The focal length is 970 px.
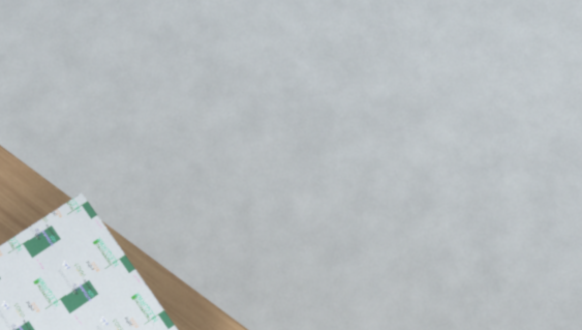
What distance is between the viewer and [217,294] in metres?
1.620

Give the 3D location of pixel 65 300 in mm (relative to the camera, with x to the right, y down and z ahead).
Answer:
(-178, 107, 762)

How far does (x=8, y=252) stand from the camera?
30.42 inches

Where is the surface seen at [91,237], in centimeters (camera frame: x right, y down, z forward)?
(-16.1, 5.8, 78.0)

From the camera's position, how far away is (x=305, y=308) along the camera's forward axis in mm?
1619

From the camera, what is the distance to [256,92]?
174.5cm

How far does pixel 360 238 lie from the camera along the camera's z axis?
1.664 metres

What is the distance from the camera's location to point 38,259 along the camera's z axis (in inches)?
30.40

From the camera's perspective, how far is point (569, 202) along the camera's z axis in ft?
5.592

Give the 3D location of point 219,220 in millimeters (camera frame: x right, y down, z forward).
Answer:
(-122, 96, 1662)

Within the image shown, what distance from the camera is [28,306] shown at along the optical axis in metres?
0.759

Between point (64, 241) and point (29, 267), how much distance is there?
3.4cm

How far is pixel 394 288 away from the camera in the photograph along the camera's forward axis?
163.8 centimetres
